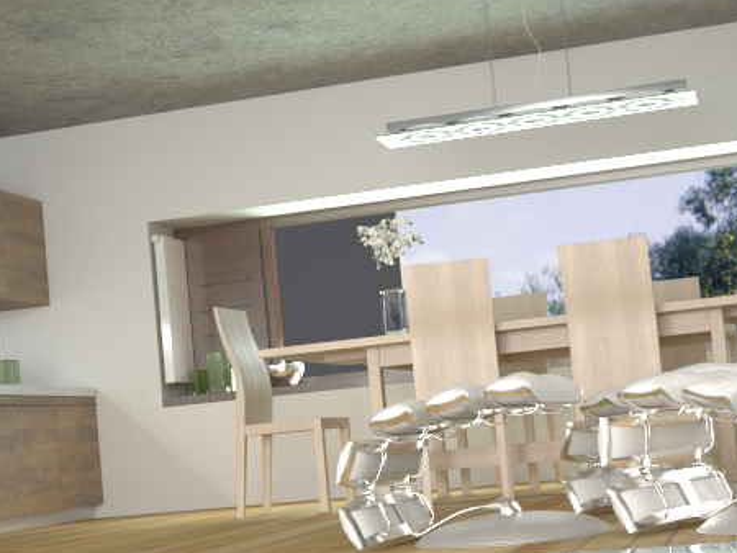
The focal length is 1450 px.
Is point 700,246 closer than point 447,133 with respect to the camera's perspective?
No

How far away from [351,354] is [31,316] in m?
3.22

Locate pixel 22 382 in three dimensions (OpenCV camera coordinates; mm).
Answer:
(-2175, 666, 9127)

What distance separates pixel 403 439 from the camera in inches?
162

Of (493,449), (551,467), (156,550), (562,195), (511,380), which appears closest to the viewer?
(511,380)

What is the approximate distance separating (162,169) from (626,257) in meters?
4.00

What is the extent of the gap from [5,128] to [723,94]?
4.33m

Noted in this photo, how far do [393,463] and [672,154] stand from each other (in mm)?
4744

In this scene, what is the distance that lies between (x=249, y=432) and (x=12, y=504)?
1.76 meters

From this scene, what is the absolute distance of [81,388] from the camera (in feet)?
28.8

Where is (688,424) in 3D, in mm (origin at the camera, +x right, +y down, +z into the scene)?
(843, 390, 3792)

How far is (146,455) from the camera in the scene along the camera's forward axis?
29.1 feet

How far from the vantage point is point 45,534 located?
23.4 ft

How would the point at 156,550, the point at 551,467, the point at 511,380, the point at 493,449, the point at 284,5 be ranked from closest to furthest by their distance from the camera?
1. the point at 511,380
2. the point at 156,550
3. the point at 493,449
4. the point at 284,5
5. the point at 551,467

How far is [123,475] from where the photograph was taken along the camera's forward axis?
8.88 m

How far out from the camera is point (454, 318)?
6.04 meters

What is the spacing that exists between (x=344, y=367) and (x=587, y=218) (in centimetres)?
175

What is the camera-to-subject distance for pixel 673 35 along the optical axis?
8.23 meters

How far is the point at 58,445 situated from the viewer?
332 inches

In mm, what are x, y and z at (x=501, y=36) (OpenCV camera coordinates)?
(732, -1309, 8025)

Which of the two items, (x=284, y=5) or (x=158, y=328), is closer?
(x=284, y=5)

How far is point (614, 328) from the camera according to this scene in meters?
5.82
